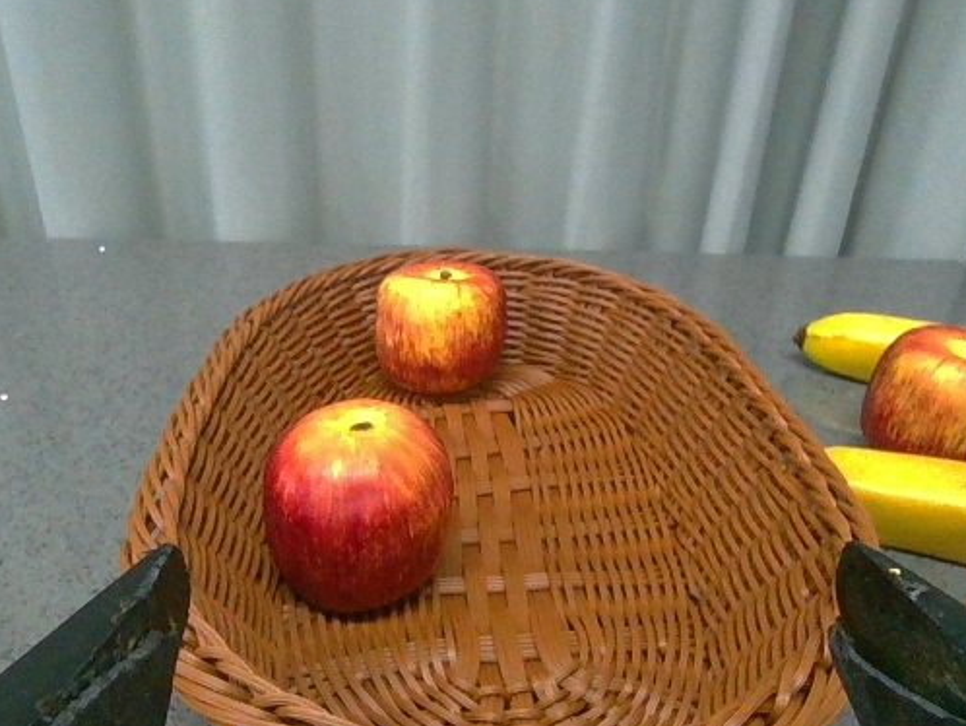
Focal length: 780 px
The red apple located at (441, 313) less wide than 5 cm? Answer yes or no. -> no
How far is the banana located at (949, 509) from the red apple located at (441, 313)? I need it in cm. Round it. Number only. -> 23
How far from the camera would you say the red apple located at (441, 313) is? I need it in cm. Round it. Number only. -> 38
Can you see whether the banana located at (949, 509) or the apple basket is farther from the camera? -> banana
